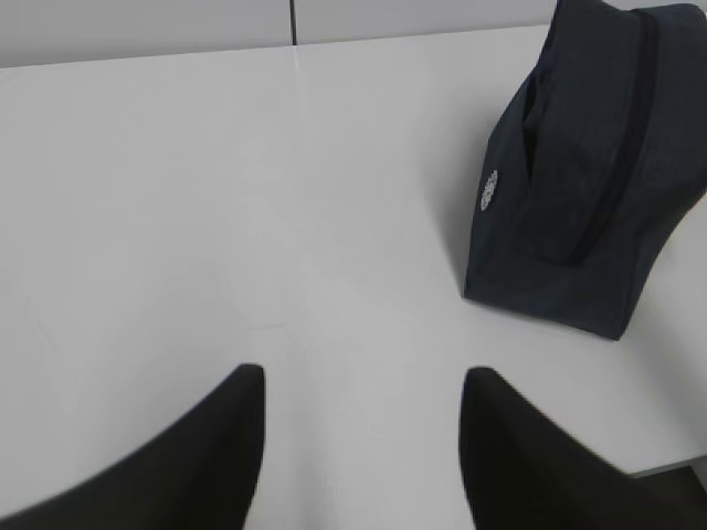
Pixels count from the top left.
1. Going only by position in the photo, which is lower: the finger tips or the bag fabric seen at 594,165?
The finger tips.
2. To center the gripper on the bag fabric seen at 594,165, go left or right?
Right.
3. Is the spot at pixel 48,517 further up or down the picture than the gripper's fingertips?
Down.
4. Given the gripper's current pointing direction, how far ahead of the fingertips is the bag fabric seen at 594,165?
20 cm.
